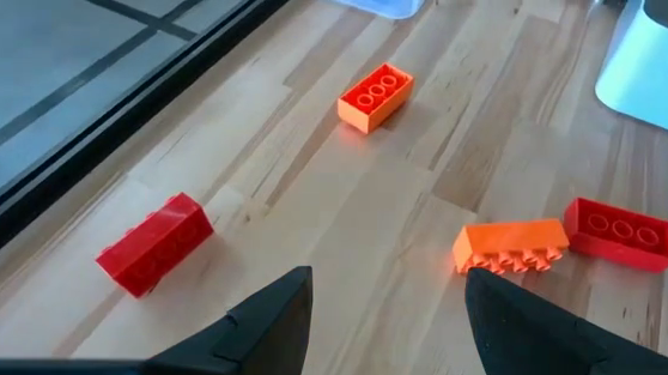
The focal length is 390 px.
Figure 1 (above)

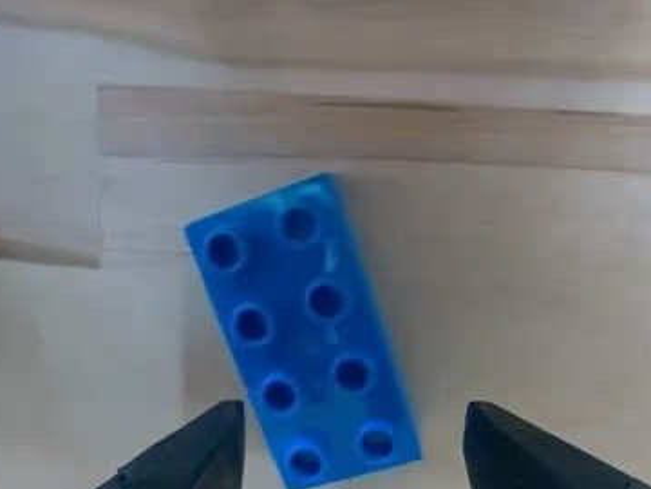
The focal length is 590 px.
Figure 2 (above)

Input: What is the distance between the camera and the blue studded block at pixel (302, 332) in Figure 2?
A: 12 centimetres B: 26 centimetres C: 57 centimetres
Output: A
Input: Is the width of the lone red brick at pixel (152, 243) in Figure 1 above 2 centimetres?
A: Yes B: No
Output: A
